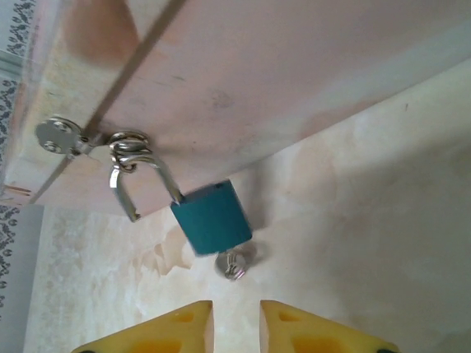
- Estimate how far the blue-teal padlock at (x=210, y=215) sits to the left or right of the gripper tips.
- left by 0.009 m
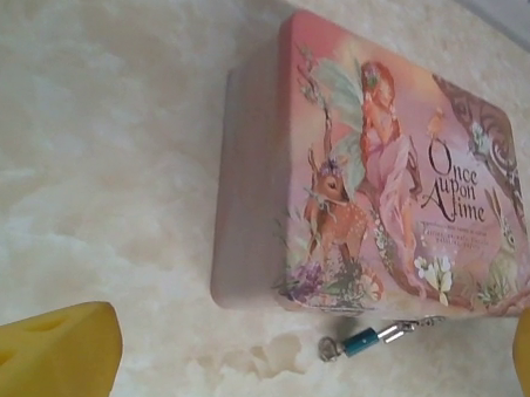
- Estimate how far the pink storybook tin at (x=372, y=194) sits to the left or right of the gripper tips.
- right by 0.033 m
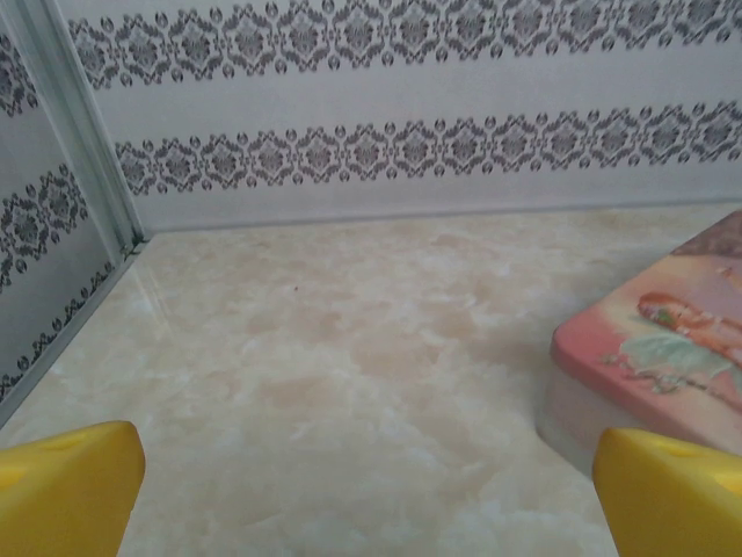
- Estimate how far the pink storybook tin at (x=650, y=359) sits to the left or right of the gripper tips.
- right by 0.148 m
